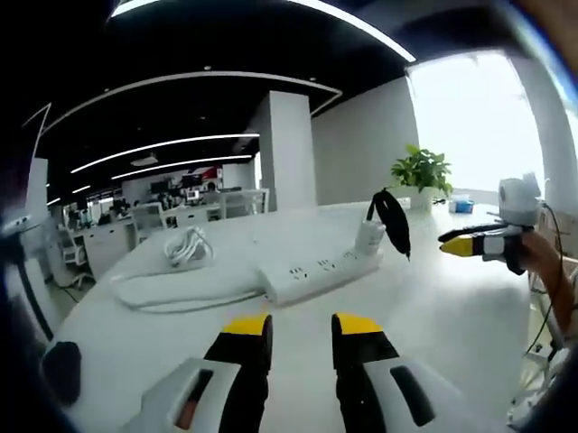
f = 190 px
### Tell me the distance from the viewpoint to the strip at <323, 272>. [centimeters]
24.8 centimetres

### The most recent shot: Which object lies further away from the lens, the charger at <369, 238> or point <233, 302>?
the charger at <369, 238>

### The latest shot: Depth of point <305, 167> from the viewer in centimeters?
306.9 centimetres

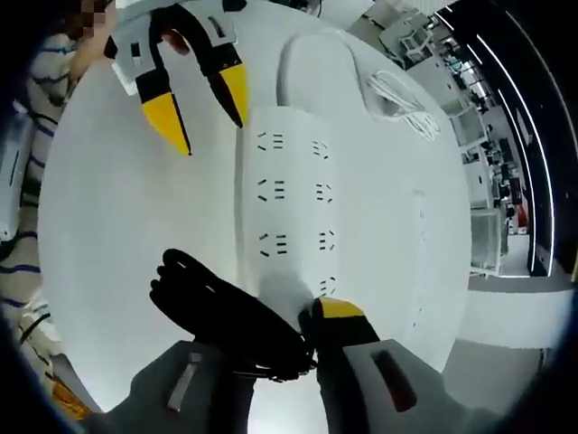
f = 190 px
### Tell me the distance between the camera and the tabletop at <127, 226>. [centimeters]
12.7 centimetres

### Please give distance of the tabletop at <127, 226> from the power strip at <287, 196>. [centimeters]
15.2 centimetres

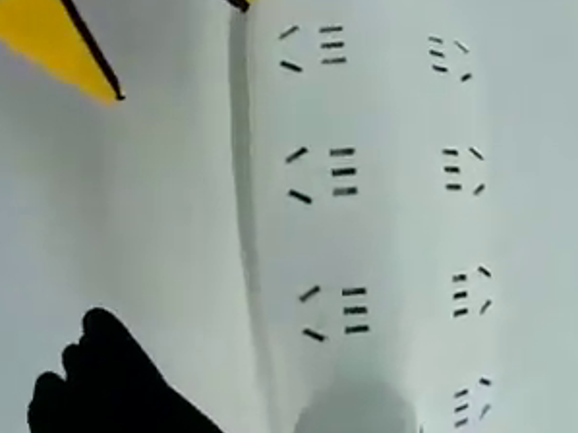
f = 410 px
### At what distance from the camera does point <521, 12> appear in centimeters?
18.2 centimetres

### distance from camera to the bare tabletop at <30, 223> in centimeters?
14.0 centimetres

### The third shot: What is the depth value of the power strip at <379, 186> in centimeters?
12.6 centimetres

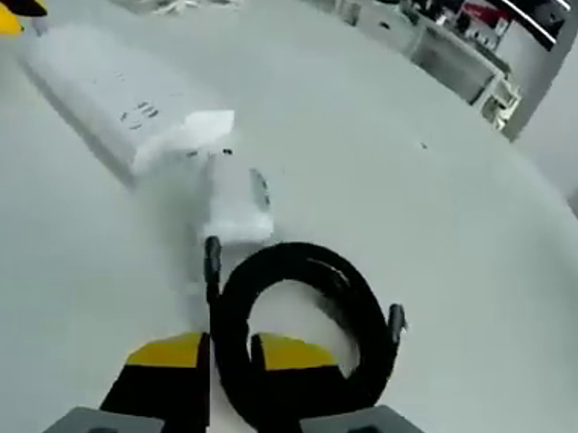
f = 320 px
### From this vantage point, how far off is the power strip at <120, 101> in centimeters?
18.9 centimetres

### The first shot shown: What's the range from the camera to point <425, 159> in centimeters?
81.6 centimetres

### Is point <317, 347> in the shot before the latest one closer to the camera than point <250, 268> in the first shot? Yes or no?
yes

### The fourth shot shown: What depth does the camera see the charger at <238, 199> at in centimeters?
16.6 centimetres

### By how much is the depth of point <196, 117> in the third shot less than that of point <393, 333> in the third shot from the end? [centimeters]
10.0 centimetres

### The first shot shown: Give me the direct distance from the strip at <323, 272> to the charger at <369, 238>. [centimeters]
9.4 centimetres

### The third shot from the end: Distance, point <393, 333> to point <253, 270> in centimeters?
28.8 centimetres

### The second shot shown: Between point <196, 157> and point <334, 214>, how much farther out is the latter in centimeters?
3.3 centimetres

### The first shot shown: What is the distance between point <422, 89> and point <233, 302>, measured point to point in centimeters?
287.9 centimetres

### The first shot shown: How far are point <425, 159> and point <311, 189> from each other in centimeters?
242.7 centimetres

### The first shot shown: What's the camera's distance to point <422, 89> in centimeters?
158.3 centimetres

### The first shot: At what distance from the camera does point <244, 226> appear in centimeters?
72.4 centimetres

